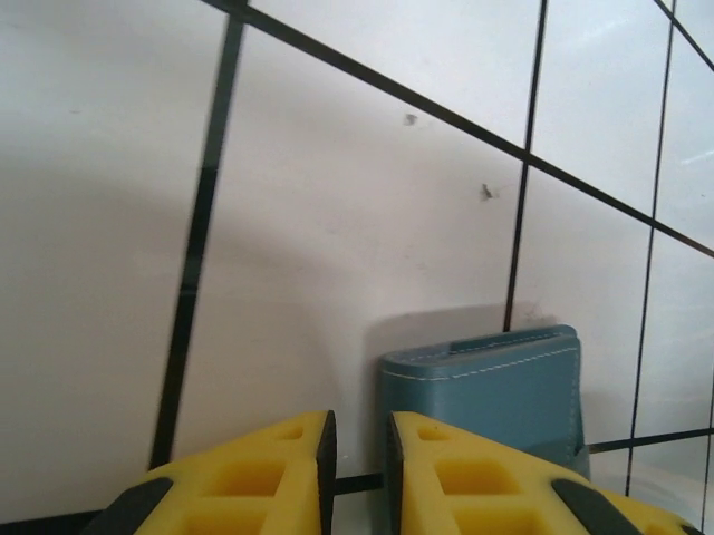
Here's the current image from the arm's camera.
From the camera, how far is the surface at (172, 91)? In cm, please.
8.2
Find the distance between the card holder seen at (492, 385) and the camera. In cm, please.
11.4
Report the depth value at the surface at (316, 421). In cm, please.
8.3
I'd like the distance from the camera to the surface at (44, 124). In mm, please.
71
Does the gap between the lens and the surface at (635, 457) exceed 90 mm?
yes
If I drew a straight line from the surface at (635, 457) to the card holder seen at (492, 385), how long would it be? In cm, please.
13.5
